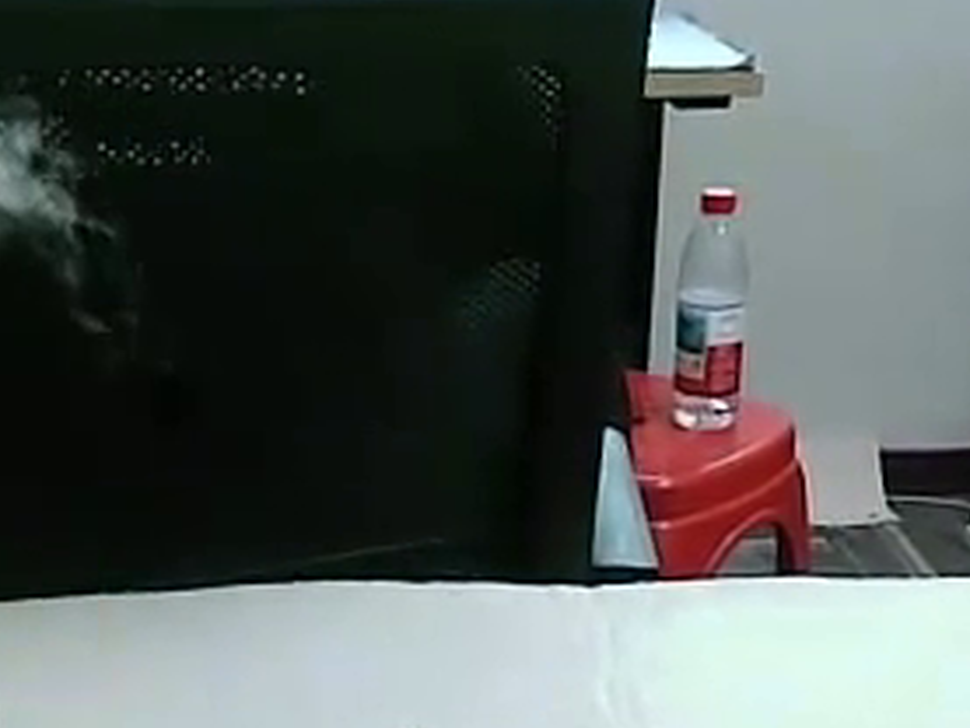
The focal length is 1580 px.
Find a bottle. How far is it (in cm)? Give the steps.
Location: (712, 278)
Edge pixels: (706, 429), (716, 191)
Size in the image = √((716 - 706)² + (429 - 191)²) = 238 px
Physical size ≈ 21.8 cm
Depth = focal length · physical size / size in the image = 1580 · 21.8 / 238 = 144.7 cm
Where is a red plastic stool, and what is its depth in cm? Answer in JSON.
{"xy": [712, 488], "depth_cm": 146.4}
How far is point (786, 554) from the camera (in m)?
1.593
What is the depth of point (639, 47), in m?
0.526
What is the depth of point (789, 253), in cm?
220.5
